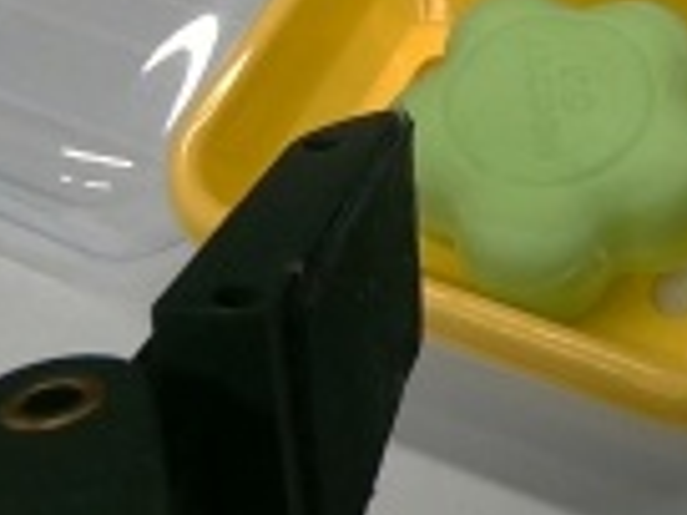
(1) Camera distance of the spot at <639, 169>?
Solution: 18.5cm.
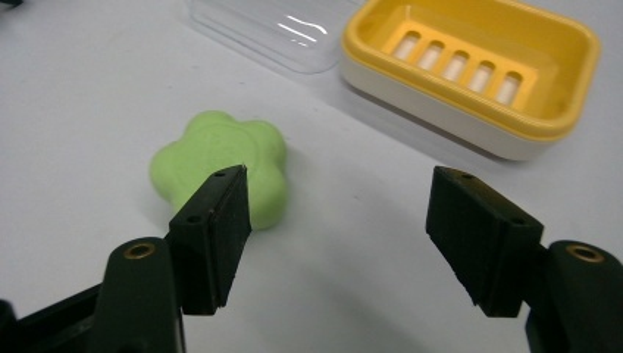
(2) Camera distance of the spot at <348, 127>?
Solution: 19.3cm.
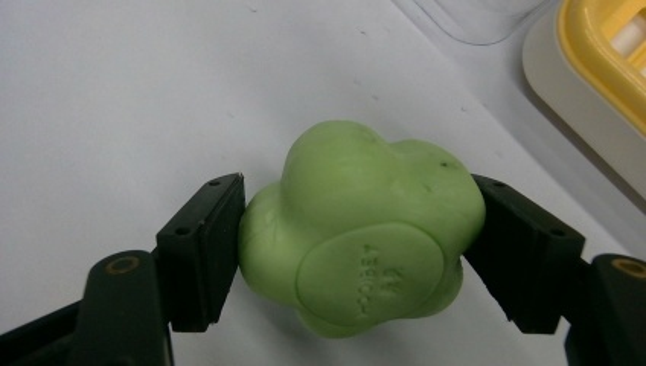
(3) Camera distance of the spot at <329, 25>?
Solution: 14.0cm.
